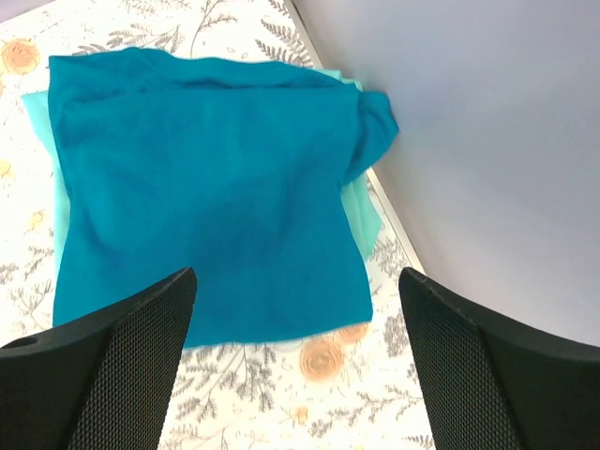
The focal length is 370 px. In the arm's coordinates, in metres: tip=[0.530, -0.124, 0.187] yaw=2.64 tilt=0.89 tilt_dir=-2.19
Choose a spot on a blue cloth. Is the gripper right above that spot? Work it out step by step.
Blue cloth: at (211, 166)
Going straight down, the gripper lands at: (275, 256)
Gap right in the picture ~ -0.047 m
Gap up in the picture ~ 0.067 m
Picture right, in the arm's axes = (cos(yaw), sin(yaw)) = (cos(2.64), sin(2.64)) = (-0.877, 0.481)
Picture up, in the arm's axes = (-sin(yaw), cos(yaw)) = (-0.481, -0.877)
Move = gap right * picture right + gap up * picture up = -0.047 * (-0.877, 0.481) + 0.067 * (-0.481, -0.877) = (0.009, -0.081) m
Target = tip + move = (0.530, -0.124) + (0.009, -0.081) = (0.539, -0.205) m
Length of the move = sqrt(0.009**2 + (-0.081)**2) = 0.081 m
Lined up (within 0.02 m)? 0.081 >= 0.02, so no
